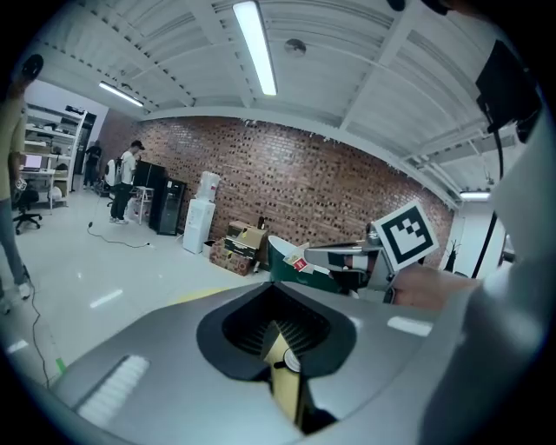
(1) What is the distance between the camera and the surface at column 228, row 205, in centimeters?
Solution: About 208 centimeters.
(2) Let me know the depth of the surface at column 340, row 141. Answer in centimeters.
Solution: It's 176 centimeters away.
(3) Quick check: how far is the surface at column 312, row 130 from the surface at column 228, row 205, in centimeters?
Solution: Somewhere around 182 centimeters.
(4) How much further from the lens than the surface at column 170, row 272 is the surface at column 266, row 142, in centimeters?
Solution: The surface at column 266, row 142 sits 64 centimeters further back.
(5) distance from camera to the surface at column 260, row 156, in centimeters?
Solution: It's about 194 centimeters away.
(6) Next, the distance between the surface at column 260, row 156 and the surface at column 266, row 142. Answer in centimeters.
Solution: Approximately 24 centimeters.
